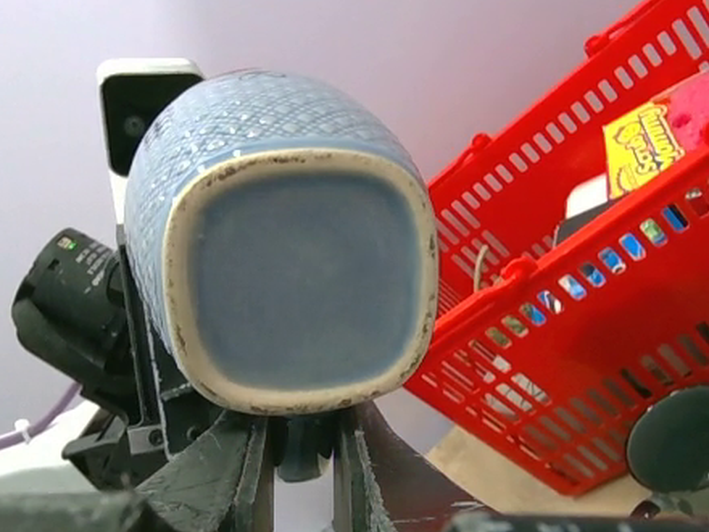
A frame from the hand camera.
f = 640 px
What's the distance from my viewpoint to the spot at pixel x=688, y=444? Report lengths in metres. A rough figure will do. -> 0.48 metres.
Depth to the spot at pixel x=373, y=124, please. Report lengths in metres. A rough figure will do. -> 0.11 metres.
Guess how far the spot at pixel x=173, y=94 is from the lens. Report lengths in metres. A rough figure will do. -> 0.25 metres.
Is the spot at pixel x=374, y=429 nearer to the camera than the spot at pixel x=585, y=497, or the other way round? -> The spot at pixel x=374, y=429.
